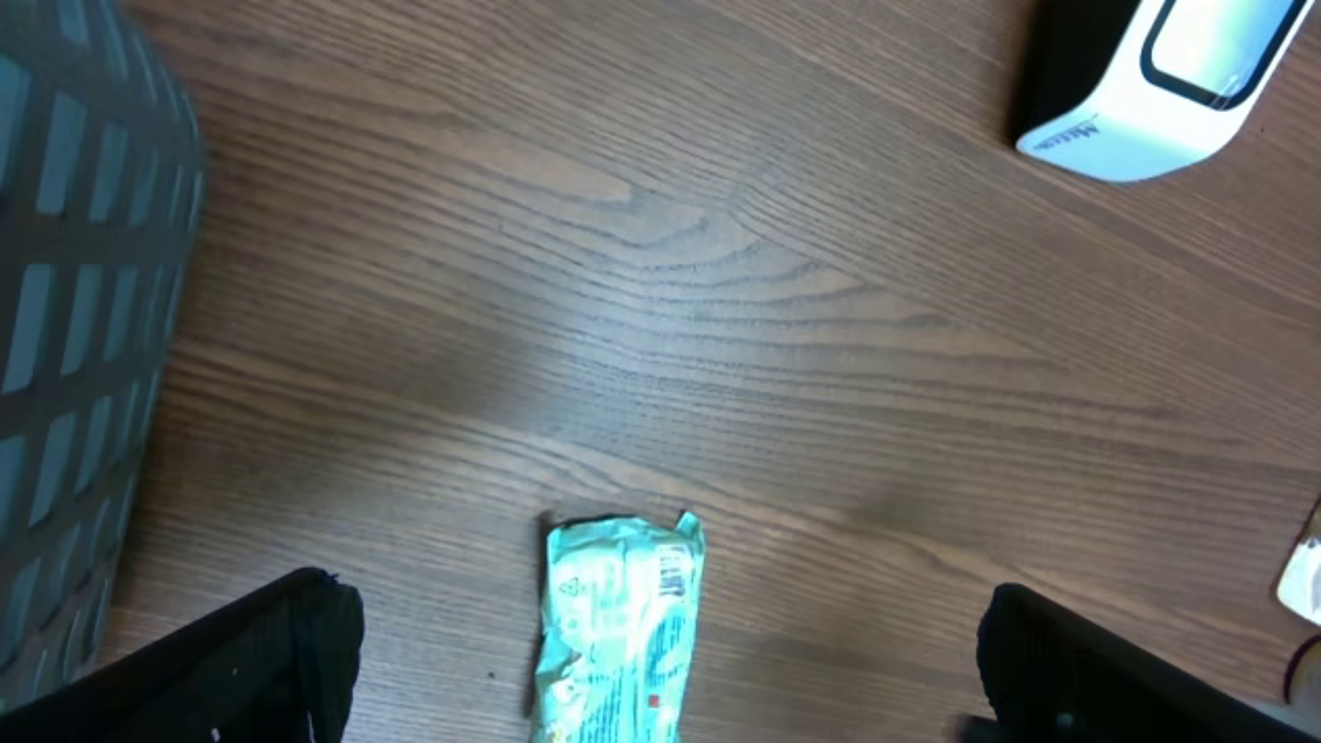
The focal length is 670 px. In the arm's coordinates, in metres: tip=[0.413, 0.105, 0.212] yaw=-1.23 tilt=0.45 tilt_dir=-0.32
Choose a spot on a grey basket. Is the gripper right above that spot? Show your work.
Grey basket: at (104, 178)
Where the gripper would land: (521, 397)
Offset right in the picture ≈ -0.106 m
Offset up in the picture ≈ 0.072 m
Picture right, in the arm's axes = (cos(yaw), sin(yaw)) = (cos(-1.23), sin(-1.23)) = (0.334, -0.942)
Picture up, in the arm's axes = (-sin(yaw), cos(yaw)) = (0.942, 0.334)
Move = offset right × picture right + offset up × picture up = -0.106 × (0.334, -0.942) + 0.072 × (0.942, 0.334) = (0.032, 0.124) m
New position = tip + move = (0.413, 0.105) + (0.032, 0.124) = (0.445, 0.229) m
Length of the move = √(0.032² + 0.124²) = 0.128 m
Lined up (within 0.02 m)? 0.128 ≥ 0.02, so no
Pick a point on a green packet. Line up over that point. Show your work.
Green packet: at (622, 597)
Where the gripper would land: (521, 397)
Offset right in the picture ≈ 0.042 m
Offset up in the picture ≈ -0.089 m
Picture right, in the arm's axes = (cos(yaw), sin(yaw)) = (cos(-1.23), sin(-1.23)) = (0.334, -0.942)
Picture up, in the arm's axes = (-sin(yaw), cos(yaw)) = (0.942, 0.334)
Move = offset right × picture right + offset up × picture up = 0.042 × (0.334, -0.942) + (-0.089) × (0.942, 0.334) = (-0.070, -0.069) m
New position = tip + move = (0.413, 0.105) + (-0.070, -0.069) = (0.343, 0.036) m
Length of the move = √((-0.070)² + (-0.069)²) = 0.098 m
Lined up before the move (within 0.02 m)? 0.098 ≥ 0.02, so no
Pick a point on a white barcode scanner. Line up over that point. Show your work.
White barcode scanner: at (1152, 69)
Where the gripper would land: (521, 397)
Offset right in the picture ≈ 0.274 m
Offset up in the picture ≈ 0.152 m
Picture right, in the arm's axes = (cos(yaw), sin(yaw)) = (cos(-1.23), sin(-1.23)) = (0.334, -0.942)
Picture up, in the arm's axes = (-sin(yaw), cos(yaw)) = (0.942, 0.334)
Move = offset right × picture right + offset up × picture up = 0.274 × (0.334, -0.942) + 0.152 × (0.942, 0.334) = (0.235, -0.207) m
New position = tip + move = (0.413, 0.105) + (0.235, -0.207) = (0.648, -0.102) m
Length of the move = √(0.235² + (-0.207)²) = 0.313 m
Lined up before the move (within 0.02 m)? 0.313 ≥ 0.02, so no
